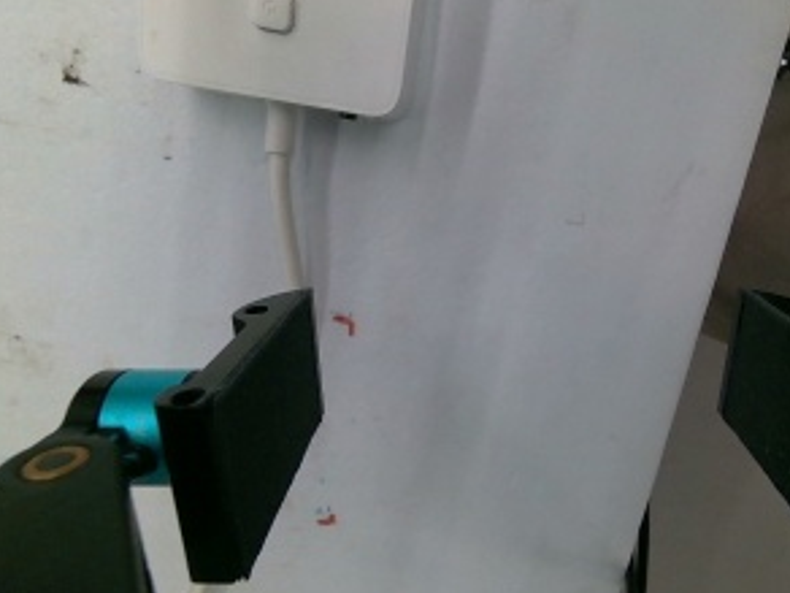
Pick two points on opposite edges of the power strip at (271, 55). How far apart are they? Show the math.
Real span: about 8.5 cm
Edges: (142, 55), (407, 55)
Span in the image = 407 - 142 = 265 px
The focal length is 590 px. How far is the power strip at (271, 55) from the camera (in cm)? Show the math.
Depth = focal length * real span / span in the image = 590 * 8.5 / 265 = 18.9 cm
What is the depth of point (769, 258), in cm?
36.1
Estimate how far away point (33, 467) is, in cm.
6.5
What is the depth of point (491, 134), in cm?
22.2
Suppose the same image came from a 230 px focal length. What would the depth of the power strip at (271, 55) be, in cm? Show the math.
Depth = focal length * real span / span in the image = 230 * 8.5 / 265 = 7.4 cm
